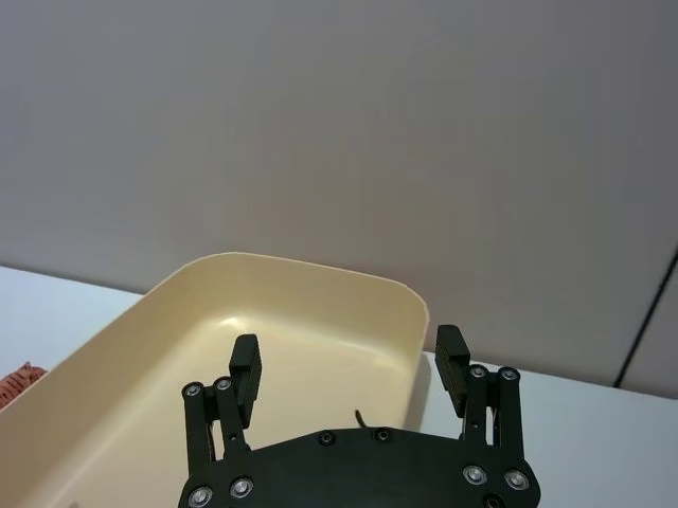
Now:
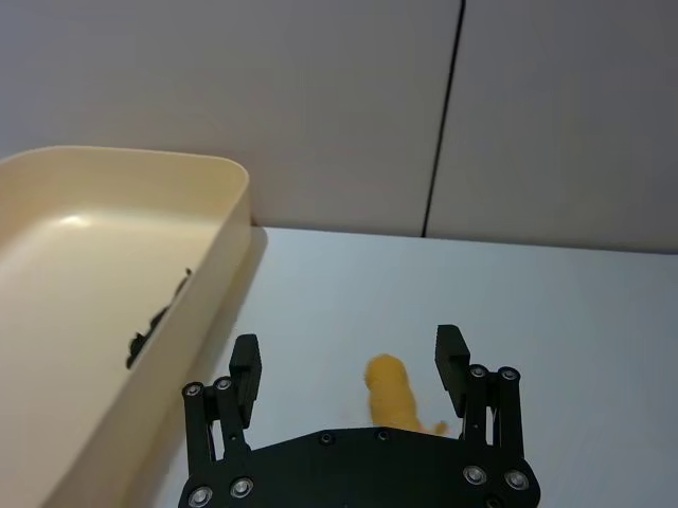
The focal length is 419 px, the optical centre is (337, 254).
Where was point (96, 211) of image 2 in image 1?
[255, 314]
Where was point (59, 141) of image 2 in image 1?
[233, 246]
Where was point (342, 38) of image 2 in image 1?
[565, 176]
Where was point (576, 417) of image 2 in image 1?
out of view
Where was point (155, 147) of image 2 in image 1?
[325, 262]
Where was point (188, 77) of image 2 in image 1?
[376, 202]
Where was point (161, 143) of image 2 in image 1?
[332, 259]
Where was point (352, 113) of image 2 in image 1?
[558, 251]
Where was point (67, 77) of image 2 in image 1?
[254, 193]
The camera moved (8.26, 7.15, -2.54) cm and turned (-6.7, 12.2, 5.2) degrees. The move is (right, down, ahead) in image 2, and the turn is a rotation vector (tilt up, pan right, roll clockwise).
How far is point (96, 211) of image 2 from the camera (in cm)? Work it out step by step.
Same point in image 1: (255, 314)
Lens distortion: small
Corrected for the turn = (255, 314) rotated by (6.7, -12.2, -5.2) degrees = (162, 279)
Disparity in y = 279 − 211 = 68 px
Pixels from centre = 279 − 254 = 25 px
Depth = (focal length × move down − pixels from centre × move ahead) ÷ disparity = (419 × 7.15 − 25 × (-2.54)) ÷ 68 = (2995.85 − (-63.5)) ÷ 68 = 3059.35 ÷ 68 = 45.0 cm
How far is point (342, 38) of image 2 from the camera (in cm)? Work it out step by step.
Same point in image 1: (565, 176)
Lens distortion: small
Corrected for the turn = (565, 176) rotated by (6.7, -12.2, -5.2) degrees = (455, 117)
Disparity in x = 455 − 342 = 113 px
Pixels from centre = 455 − 337 = 118 px
Depth = (focal length × move right − pixels from centre × move ahead) ÷ disparity = (419 × 8.26 − 118 × (-2.54)) ÷ 113 = (3460.94 − (-299.72)) ÷ 113 = 3760.66 ÷ 113 = 33.3 cm
